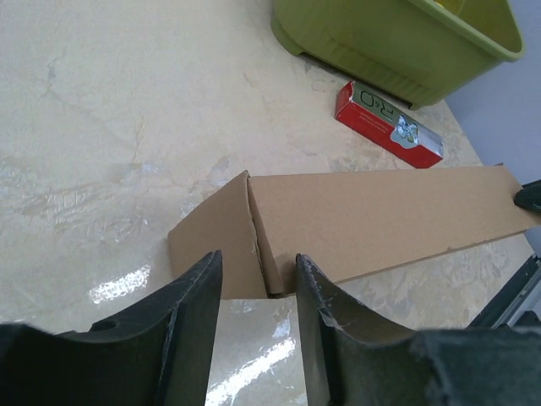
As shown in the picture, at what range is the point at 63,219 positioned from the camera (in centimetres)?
28.2

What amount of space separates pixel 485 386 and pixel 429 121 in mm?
672

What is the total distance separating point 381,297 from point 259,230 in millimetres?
303

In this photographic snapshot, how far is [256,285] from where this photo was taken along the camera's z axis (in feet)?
0.540

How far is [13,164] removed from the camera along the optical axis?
279mm

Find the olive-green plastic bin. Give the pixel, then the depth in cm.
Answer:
(372, 39), 45.2 cm

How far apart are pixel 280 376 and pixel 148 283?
15.5 cm

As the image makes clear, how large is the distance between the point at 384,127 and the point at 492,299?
32.3cm

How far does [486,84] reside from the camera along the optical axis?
66.0cm

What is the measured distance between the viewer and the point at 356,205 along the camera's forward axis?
19.4 cm

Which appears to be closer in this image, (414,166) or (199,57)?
(199,57)

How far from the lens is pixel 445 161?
0.596 m

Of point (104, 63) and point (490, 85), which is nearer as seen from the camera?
point (104, 63)

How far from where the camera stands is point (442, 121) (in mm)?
641

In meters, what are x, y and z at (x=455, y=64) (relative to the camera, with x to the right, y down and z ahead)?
(0.264, -0.208, 0.480)

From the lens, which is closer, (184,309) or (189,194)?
(184,309)

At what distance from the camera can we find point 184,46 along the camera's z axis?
1.351 ft

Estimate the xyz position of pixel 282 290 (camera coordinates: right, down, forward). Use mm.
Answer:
(3, 39, 152)
